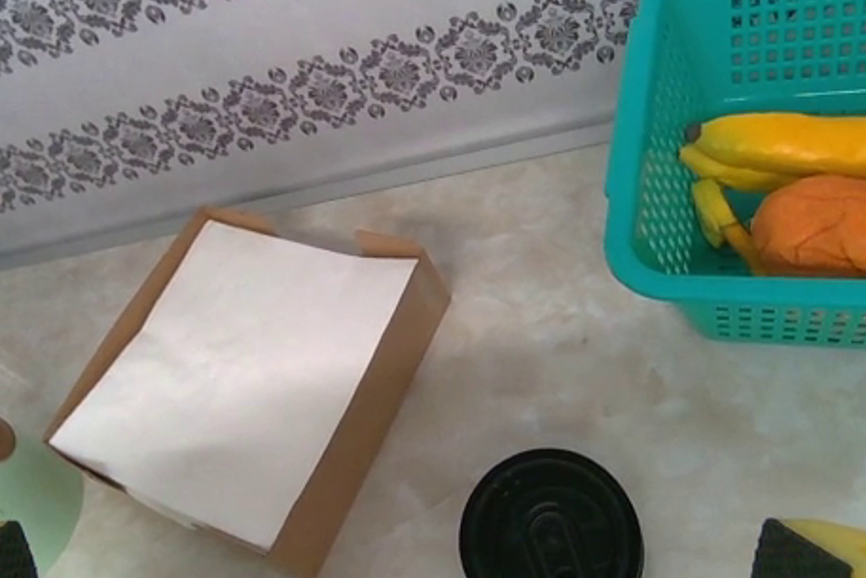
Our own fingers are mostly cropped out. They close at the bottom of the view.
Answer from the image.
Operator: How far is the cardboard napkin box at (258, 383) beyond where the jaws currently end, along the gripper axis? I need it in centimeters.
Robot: ~33.4 centimeters.
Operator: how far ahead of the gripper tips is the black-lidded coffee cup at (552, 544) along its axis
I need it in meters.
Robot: ~0.211 meters.
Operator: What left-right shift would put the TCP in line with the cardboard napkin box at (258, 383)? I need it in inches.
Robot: 3.3 inches to the left.
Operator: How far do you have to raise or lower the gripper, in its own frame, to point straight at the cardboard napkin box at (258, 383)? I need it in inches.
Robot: 7.8 inches down.
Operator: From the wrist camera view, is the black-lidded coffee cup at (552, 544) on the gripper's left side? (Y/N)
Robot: N.
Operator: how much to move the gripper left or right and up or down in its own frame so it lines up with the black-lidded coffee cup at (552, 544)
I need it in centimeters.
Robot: 8.2 centimeters to the right and 21.4 centimeters down.
